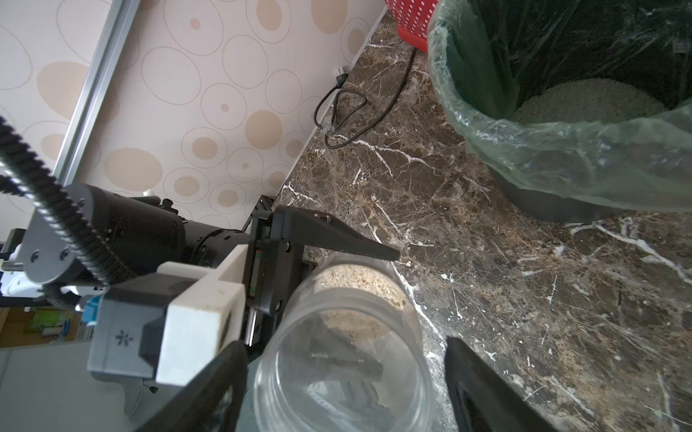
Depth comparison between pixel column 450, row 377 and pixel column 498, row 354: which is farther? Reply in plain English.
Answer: Between pixel column 498, row 354 and pixel column 450, row 377, the one that lies farther from the camera is pixel column 498, row 354.
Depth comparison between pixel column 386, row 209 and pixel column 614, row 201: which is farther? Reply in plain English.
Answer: Between pixel column 614, row 201 and pixel column 386, row 209, the one that lies farther from the camera is pixel column 386, row 209.
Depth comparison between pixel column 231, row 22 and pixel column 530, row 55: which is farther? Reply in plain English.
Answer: Between pixel column 530, row 55 and pixel column 231, row 22, the one that lies farther from the camera is pixel column 231, row 22.
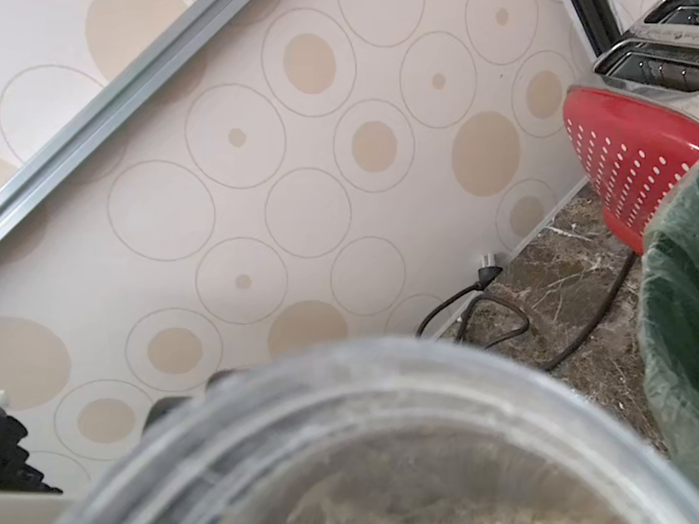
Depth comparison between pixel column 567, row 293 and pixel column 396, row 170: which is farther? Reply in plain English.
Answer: Between pixel column 396, row 170 and pixel column 567, row 293, the one that lies farther from the camera is pixel column 396, row 170.
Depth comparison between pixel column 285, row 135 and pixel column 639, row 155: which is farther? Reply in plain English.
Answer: Between pixel column 639, row 155 and pixel column 285, row 135, the one that lies farther from the camera is pixel column 285, row 135.
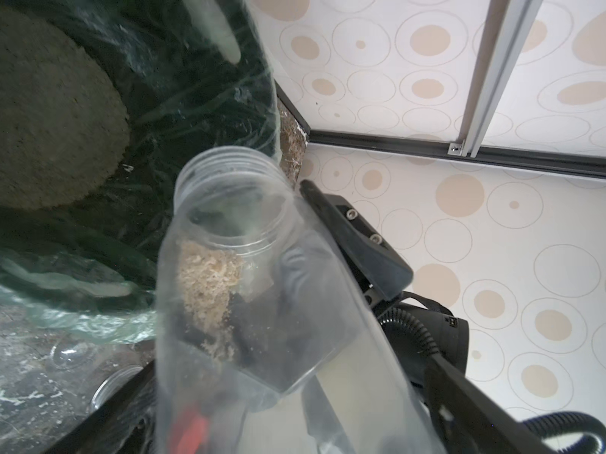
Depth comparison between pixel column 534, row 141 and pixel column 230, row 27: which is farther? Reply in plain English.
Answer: Between pixel column 230, row 27 and pixel column 534, row 141, the one that lies farther from the camera is pixel column 534, row 141.
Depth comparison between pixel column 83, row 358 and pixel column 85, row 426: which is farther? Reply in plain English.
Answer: Between pixel column 85, row 426 and pixel column 83, row 358, the one that lies farther from the camera is pixel column 83, row 358.
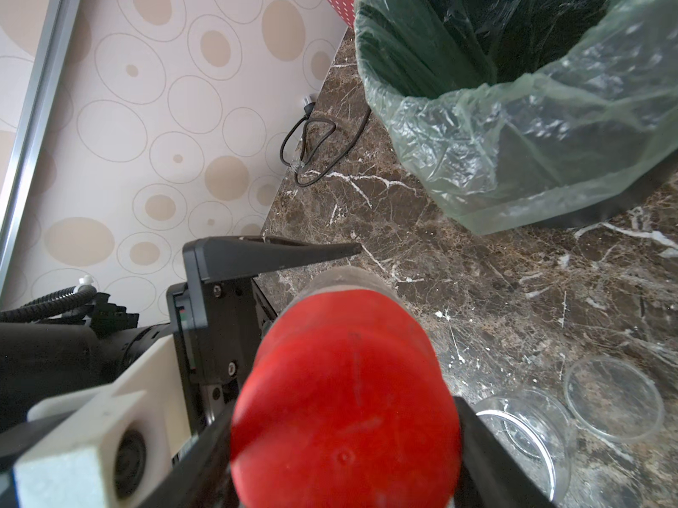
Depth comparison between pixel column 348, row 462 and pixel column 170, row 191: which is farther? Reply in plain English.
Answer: Between pixel column 170, row 191 and pixel column 348, row 462, the one that lies farther from the camera is pixel column 170, row 191.
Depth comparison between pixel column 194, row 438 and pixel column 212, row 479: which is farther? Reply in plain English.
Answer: Between pixel column 212, row 479 and pixel column 194, row 438, the one that lies farther from the camera is pixel column 194, row 438.
